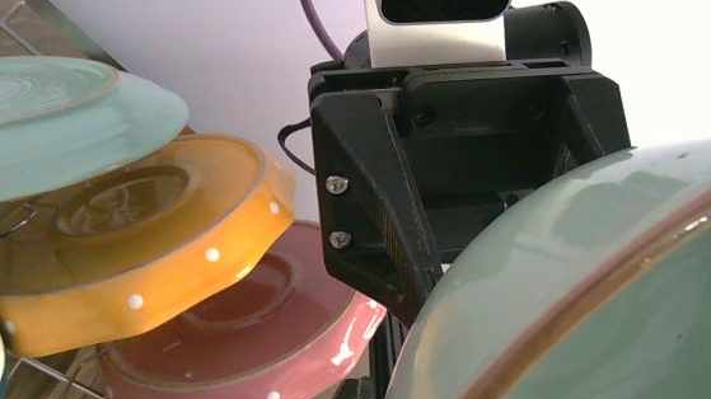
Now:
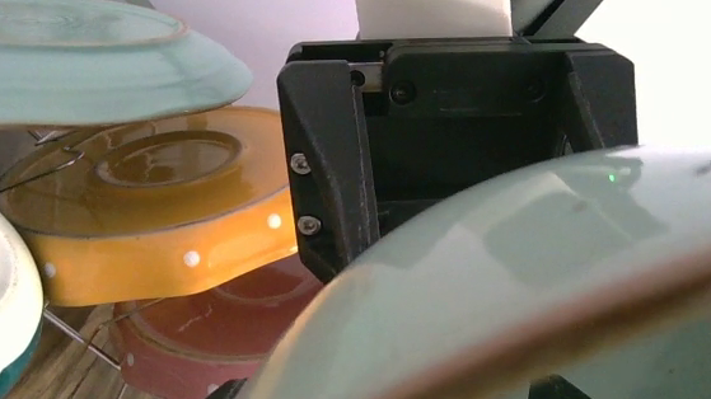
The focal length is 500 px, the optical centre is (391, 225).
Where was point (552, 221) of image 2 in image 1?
moved
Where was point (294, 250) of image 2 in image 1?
[238, 280]
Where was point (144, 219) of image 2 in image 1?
[93, 268]
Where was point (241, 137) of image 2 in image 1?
[191, 171]
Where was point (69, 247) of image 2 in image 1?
[25, 304]
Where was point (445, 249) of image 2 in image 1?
moved
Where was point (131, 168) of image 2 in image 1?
[88, 216]
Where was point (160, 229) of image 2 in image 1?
[106, 278]
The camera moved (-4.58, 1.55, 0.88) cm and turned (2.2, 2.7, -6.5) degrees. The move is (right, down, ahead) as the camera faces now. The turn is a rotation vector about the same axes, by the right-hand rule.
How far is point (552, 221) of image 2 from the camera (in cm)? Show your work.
Same point in image 1: it moved, so can't triangulate
Estimated depth ≈ 7.6 cm
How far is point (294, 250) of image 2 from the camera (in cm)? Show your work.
Same point in image 1: (238, 280)
Lens distortion: small
Corrected for the turn = (238, 280) rotated by (-2.2, -2.7, 6.5) degrees = (205, 281)
Shift in x = 205 - 294 = -89 px
Pixels from centre = 205 - 391 = -186 px
Depth = (focal length × move right - pixels from centre × move ahead) / shift = (500 × (-4.58) - (-186) × 0.88) / (-89) = (-2290 - (-163.68)) / (-89) = -2126.32 / (-89) = 23.9 cm
